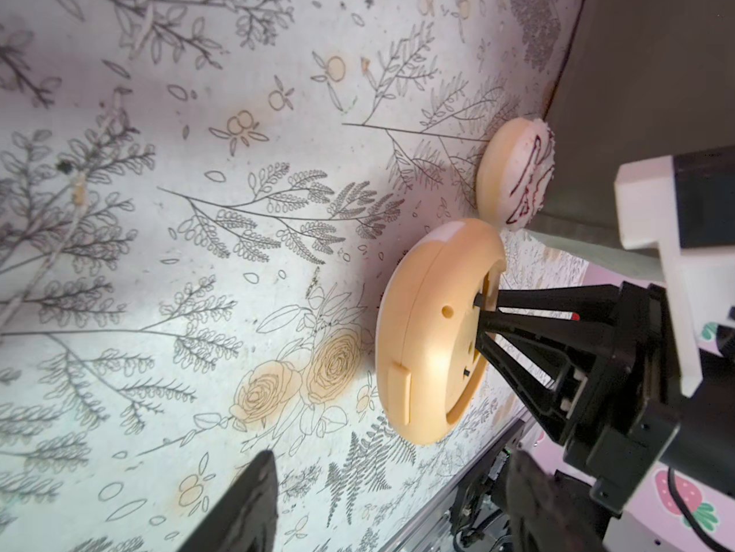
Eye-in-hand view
Query: up or down in the cam view to aim at the olive-grey canvas bag at (x=725, y=36)
A: down
B: up
Result: B
Query: For alignment with the pink-iced donut toy at (x=515, y=173), how should the TCP move sideways and vertically in the tool frame?
A: 6.7 centimeters to the left, 2.3 centimeters down
B: 6.7 centimeters to the right, 2.3 centimeters up
C: 6.7 centimeters to the right, 2.3 centimeters down
D: 6.7 centimeters to the left, 2.3 centimeters up
Result: B
Query: How far left or right of the fingertips is the clock at (x=427, y=342)?
Result: 1.2 centimeters to the right
